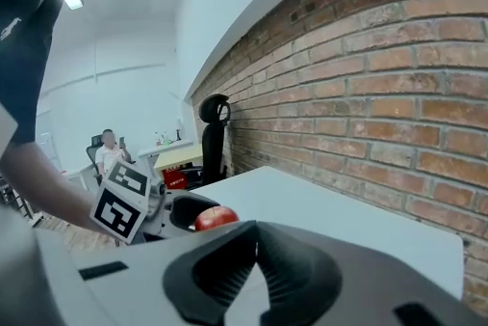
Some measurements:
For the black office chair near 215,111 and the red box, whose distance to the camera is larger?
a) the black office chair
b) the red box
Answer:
b
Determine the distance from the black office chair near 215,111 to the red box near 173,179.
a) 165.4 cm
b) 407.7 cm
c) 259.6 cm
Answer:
a
